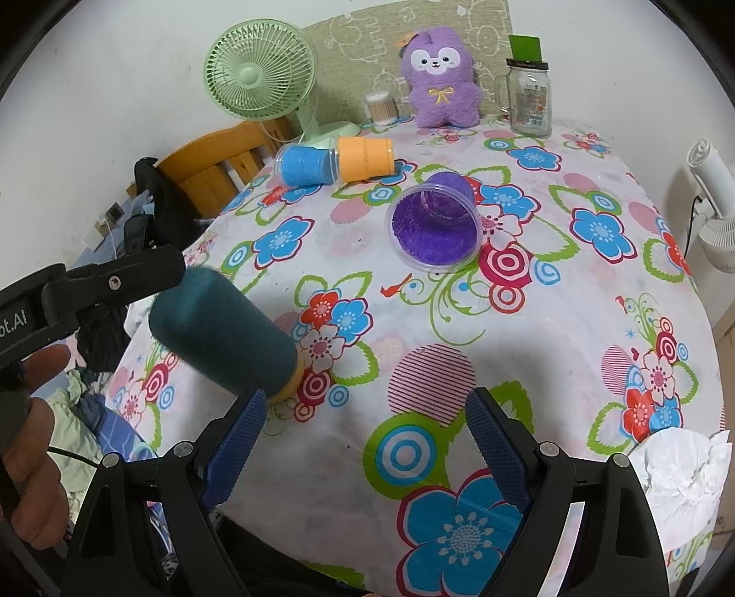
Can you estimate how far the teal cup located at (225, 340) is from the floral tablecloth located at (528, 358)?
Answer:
19.0 centimeters or so.
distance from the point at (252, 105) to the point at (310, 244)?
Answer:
About 33.6 centimeters apart.
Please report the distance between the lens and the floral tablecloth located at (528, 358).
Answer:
That's 16.7 centimeters.
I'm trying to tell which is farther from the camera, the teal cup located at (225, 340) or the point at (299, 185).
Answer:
I'd go with the point at (299, 185).
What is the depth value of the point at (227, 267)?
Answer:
The camera is 34.3 centimeters from the point at (227, 267).
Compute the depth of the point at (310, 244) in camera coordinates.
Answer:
It's 30.9 centimeters away.
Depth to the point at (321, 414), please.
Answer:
Its depth is about 18.9 centimeters.
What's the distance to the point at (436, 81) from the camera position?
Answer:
I'd say 35.9 centimeters.
